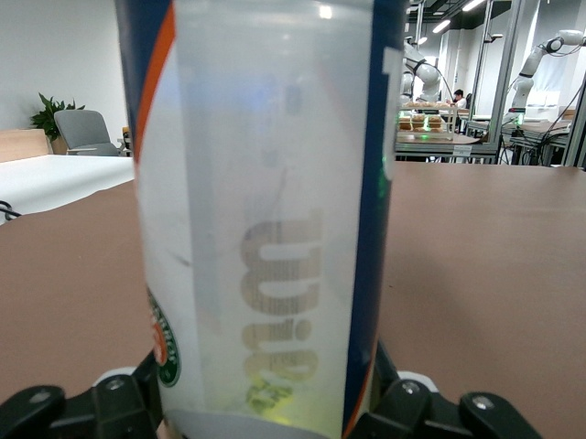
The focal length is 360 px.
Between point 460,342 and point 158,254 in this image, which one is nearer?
point 158,254

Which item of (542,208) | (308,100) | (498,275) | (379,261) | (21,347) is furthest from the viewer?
(542,208)

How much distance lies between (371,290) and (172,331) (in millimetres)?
52

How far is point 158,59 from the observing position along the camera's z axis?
0.071m

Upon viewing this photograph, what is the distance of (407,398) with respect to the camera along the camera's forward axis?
0.105 meters

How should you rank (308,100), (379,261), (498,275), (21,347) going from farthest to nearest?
1. (498,275)
2. (21,347)
3. (379,261)
4. (308,100)

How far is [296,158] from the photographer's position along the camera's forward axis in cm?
7.4

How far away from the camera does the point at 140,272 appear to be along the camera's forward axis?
395 mm

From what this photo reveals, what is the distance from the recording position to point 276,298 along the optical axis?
8.2cm

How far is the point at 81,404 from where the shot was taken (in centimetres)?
10.5

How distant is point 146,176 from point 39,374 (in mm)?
247

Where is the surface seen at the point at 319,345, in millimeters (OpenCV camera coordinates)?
(6, 30, 88)

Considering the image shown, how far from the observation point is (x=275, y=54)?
6.7 centimetres

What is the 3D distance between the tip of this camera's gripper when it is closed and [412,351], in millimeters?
151

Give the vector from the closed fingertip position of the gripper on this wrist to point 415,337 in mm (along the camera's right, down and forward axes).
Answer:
(108, 31, 124)

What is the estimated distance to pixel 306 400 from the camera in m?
0.091

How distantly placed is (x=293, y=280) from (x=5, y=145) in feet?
4.868

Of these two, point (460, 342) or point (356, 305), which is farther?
point (460, 342)

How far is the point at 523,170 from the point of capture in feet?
3.329

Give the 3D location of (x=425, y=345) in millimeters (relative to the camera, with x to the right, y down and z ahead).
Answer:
(102, 96, 279)

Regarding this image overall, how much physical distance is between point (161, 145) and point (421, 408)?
0.098 meters

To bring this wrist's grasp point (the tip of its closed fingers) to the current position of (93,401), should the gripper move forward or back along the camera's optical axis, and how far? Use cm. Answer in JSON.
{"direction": "back", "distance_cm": 6.2}

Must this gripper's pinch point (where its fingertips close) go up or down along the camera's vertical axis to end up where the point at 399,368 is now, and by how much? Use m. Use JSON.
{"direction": "down", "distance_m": 0.042}

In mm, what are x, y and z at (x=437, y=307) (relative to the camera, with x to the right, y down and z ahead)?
(132, 79, 331)

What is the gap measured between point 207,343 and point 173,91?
0.058 meters

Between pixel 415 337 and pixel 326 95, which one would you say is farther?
pixel 415 337

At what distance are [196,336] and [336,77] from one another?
67 millimetres
